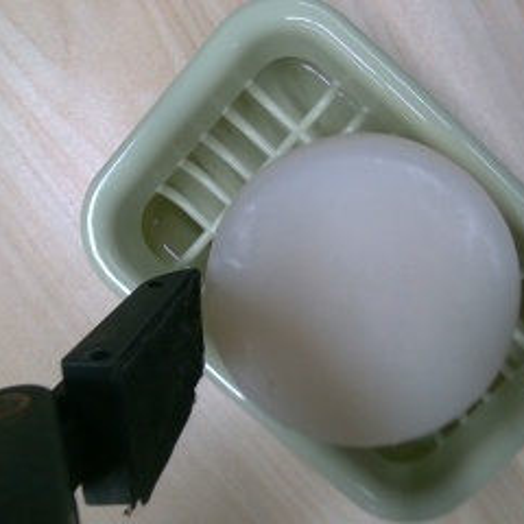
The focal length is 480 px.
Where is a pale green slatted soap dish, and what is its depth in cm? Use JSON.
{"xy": [287, 81], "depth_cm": 12.9}
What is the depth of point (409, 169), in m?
0.074
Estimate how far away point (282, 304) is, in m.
0.085
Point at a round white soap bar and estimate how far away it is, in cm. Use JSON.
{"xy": [361, 298], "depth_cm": 9.0}
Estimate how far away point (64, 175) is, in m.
0.143
